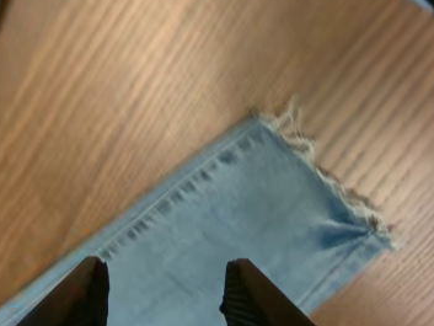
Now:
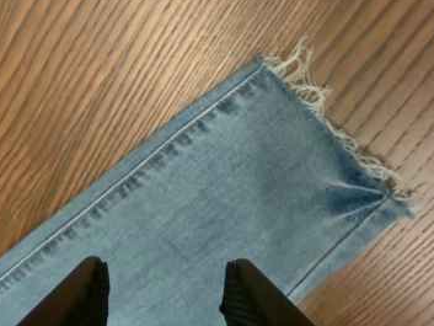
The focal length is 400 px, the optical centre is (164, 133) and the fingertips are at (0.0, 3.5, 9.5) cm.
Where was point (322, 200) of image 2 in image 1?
[314, 237]
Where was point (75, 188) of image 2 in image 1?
[85, 233]
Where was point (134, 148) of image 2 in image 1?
[141, 195]
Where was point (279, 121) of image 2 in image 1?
[274, 169]
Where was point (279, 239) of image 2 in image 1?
[276, 272]
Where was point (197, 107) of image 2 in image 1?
[199, 158]
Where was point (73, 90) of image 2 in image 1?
[82, 142]
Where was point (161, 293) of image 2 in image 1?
[168, 324]
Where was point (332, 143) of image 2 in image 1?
[322, 187]
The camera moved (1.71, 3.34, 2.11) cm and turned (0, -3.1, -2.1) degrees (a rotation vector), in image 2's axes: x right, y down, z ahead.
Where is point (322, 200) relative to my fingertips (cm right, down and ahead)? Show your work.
Match in image 1: (314, 237)
Lens distortion: small
Corrected for the turn = (314, 237) rotated by (0, 3.1, 2.1) degrees = (335, 245)
Shift in y = 245 − 200 = 45 px
Pixels from centre = 245 − 133 = 112 px
Depth = (focal length × move down − pixels from centre × move ahead) / shift = (400 × 3.34 − 112 × 2.11) / 45 = (1336 − 236.32) / 45 = 1099.68 / 45 = 24.4 cm
Right of the camera = (x − centre x) × depth / focal length = (322 − 164) × 24.4 / 400 = 9.6 cm
Down from the camera = (y − centre y) × depth / focal length = (200 − 133) × 24.4 / 400 = 4.1 cm
Offset = (right, down, depth) − fingertips = (9.6, 4.1, 24.4) − (0.0, 3.5, 9.5) = (9.6, 0.6, 14.9) cm
Between the fingers? no
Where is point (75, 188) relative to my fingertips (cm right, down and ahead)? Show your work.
Match in image 1: (85, 233)
Lens distortion: small
Corrected for the turn = (85, 233) rotated by (0, 3.1, 2.1) degrees = (104, 230)
Shift in y = 230 − 188 = 42 px
Pixels from centre = 230 − 133 = 97 px
Depth = (focal length × move down − pixels from centre × move ahead) / shift = (400 × 3.34 − 97 × 2.11) / 42 = (1336 − 204.67) / 42 = 1131.33 / 42 = 26.9 cm
Right of the camera = (x − centre x) × depth / focal length = (75 − 164) × 26.9 / 400 = -6.0 cm
Down from the camera = (y − centre y) × depth / focal length = (188 − 133) × 26.9 / 400 = 3.7 cm
Offset = (right, down, depth) − fingertips = (-6.0, 3.7, 26.9) − (0.0, 3.5, 9.5) = (-6.0, 0.2, 17.4) cm
Between the fingers? no
